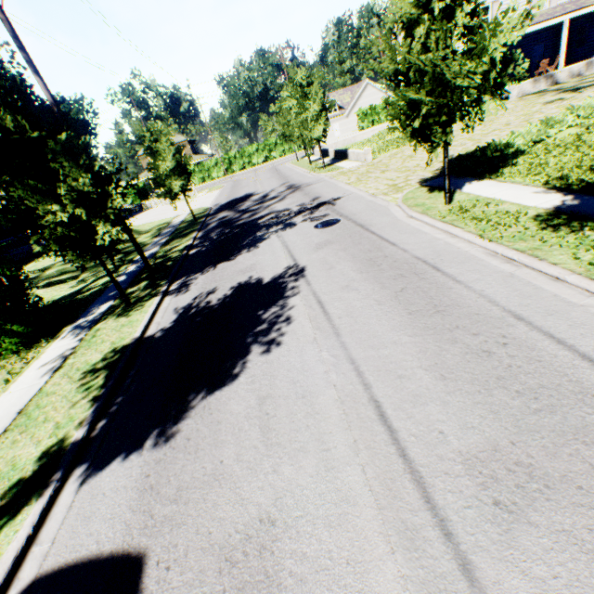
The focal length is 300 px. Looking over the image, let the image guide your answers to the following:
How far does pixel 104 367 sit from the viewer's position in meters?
6.99

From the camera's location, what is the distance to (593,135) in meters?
10.2

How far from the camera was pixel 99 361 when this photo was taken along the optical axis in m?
7.29

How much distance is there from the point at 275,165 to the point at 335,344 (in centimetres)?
4226

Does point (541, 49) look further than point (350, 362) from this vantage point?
Yes

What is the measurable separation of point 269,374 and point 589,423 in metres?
4.18

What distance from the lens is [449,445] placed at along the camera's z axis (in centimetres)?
339

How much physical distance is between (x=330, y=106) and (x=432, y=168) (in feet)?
39.1

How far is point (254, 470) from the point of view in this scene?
3.81 m

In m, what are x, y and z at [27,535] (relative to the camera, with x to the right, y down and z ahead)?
(-3.49, 3.08, 3.85)

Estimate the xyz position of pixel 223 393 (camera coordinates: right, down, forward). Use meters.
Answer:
(-1.29, 1.70, 5.19)

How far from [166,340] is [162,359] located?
2.77 ft

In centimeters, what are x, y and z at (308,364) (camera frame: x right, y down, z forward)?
(20, 118, 521)

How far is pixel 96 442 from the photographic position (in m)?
5.09

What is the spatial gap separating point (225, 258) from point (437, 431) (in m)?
9.94

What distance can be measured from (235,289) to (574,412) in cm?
766

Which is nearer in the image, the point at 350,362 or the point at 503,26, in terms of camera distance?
the point at 350,362

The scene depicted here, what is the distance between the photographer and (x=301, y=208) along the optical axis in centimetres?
1541

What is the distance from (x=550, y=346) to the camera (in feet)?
13.5

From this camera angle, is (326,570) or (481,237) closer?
(326,570)

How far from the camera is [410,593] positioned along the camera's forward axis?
2.48 metres

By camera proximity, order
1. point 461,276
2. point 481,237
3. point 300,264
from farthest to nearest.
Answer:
point 300,264
point 481,237
point 461,276

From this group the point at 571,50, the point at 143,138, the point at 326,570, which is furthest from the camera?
the point at 571,50
